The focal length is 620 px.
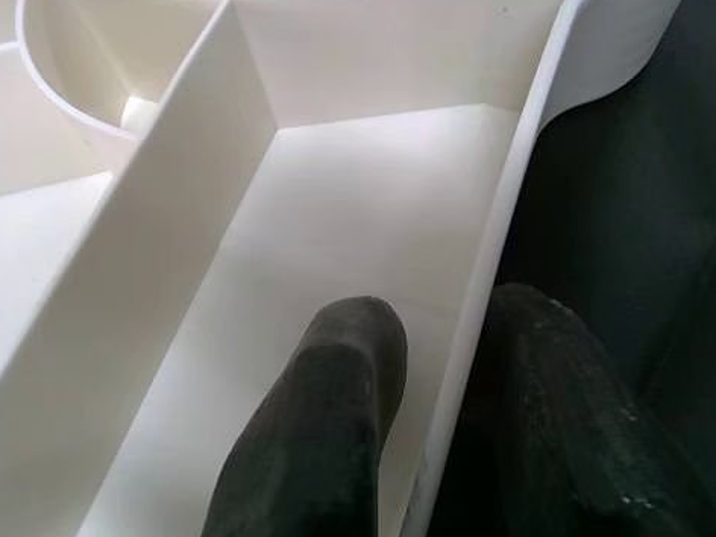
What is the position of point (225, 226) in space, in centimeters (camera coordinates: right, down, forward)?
(-3.0, -1.0, 14.3)

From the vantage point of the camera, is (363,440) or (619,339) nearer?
(363,440)

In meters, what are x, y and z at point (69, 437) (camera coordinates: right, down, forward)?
(-0.050, 0.030, 0.109)

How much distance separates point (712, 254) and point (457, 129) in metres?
0.060

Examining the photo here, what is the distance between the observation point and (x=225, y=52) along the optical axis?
0.429 ft

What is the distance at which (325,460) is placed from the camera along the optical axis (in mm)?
61

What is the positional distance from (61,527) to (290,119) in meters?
0.101

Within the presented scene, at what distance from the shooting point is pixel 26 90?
0.133 meters

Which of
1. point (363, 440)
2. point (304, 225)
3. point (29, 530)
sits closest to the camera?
point (363, 440)

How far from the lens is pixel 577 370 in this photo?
0.067 meters

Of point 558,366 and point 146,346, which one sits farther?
point 146,346

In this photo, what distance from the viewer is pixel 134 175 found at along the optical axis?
0.365ft

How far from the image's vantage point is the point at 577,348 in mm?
71

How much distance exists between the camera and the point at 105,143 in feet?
0.418

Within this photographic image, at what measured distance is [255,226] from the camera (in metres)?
0.144

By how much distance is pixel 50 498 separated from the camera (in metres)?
0.108

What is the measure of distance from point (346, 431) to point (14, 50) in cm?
11.4

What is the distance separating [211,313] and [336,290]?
0.027m

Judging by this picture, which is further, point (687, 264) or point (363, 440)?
point (687, 264)

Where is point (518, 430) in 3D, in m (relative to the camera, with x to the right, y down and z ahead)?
(0.018, 0.019, 0.070)

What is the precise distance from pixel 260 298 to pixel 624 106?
0.307ft

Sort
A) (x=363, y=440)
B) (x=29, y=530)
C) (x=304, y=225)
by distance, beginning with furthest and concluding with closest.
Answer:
(x=304, y=225) > (x=29, y=530) > (x=363, y=440)
